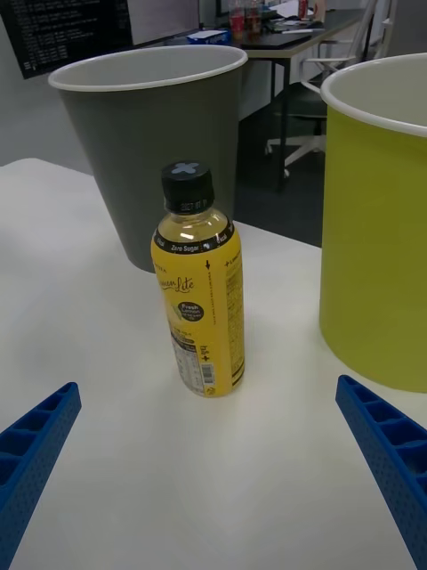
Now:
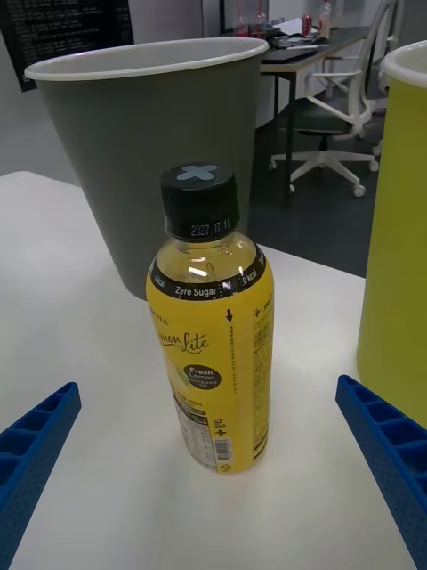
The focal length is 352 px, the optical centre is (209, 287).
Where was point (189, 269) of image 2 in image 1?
[181, 234]
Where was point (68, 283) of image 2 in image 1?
[80, 258]
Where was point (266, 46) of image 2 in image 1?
[245, 57]
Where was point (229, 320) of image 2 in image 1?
[208, 268]
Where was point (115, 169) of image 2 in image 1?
[123, 161]
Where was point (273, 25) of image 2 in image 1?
[270, 7]
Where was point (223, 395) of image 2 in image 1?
[206, 326]
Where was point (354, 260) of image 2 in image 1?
hidden
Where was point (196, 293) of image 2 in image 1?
[185, 249]
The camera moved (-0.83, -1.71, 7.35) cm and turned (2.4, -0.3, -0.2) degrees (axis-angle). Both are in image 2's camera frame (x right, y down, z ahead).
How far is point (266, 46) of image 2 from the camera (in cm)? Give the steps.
In image 1: (245, 57)
Lens distortion: too large to triangulate
Depth by eye ≈ 27.8 cm
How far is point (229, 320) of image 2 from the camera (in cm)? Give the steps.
In image 1: (208, 268)
Lens distortion: small
Without the rotation = (208, 268) rotated by (-2.4, 0.3, 0.2) degrees = (210, 283)
Disparity in y = 283 - 320 = -37 px
Pixels from centre = 283 - 287 = -4 px
Depth = (focal length * move down - pixels from centre * move ahead) / disparity = (352 * (-1.71) - (-4) * 7.35) / (-37) = (-601.92 - (-29.4)) / (-37) = -572.52 / (-37) = 15.5 cm
